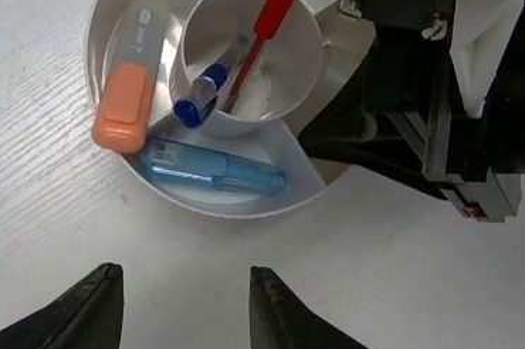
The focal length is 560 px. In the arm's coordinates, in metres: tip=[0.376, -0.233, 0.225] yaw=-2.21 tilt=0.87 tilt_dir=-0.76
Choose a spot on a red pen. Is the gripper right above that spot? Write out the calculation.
Red pen: at (268, 19)
Spot straight below the gripper: (153, 236)
Offset right in the picture ≈ 0.040 m
Offset up in the picture ≈ 0.093 m
Picture right, in the arm's axes = (cos(yaw), sin(yaw)) = (cos(-2.21), sin(-2.21)) = (-0.597, -0.803)
Picture up, in the arm's axes = (-sin(yaw), cos(yaw)) = (0.803, -0.597)
Move = offset right · picture right + offset up · picture up = 0.040 · (-0.597, -0.803) + 0.093 · (0.803, -0.597) = (0.051, -0.088) m
New position = tip + move = (0.376, -0.233) + (0.051, -0.088) = (0.427, -0.321) m
Distance to move = √(0.051² + (-0.088)²) = 0.102 m
Lined up (within 0.02 m)? 0.102 ≥ 0.02, so no
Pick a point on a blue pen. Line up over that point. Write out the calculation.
Blue pen: at (168, 161)
Spot straight below the gripper: (153, 236)
Offset right in the picture ≈ 0.005 m
Offset up in the picture ≈ 0.044 m
Picture right, in the arm's axes = (cos(yaw), sin(yaw)) = (cos(-2.21), sin(-2.21)) = (-0.597, -0.803)
Picture up, in the arm's axes = (-sin(yaw), cos(yaw)) = (0.803, -0.597)
Move = offset right · picture right + offset up · picture up = 0.005 · (-0.597, -0.803) + 0.044 · (0.803, -0.597) = (0.032, -0.030) m
New position = tip + move = (0.376, -0.233) + (0.032, -0.030) = (0.408, -0.263) m
Distance to move = √(0.032² + (-0.030)²) = 0.044 m
Already lined up (within 0.02 m)? 0.044 ≥ 0.02, so no
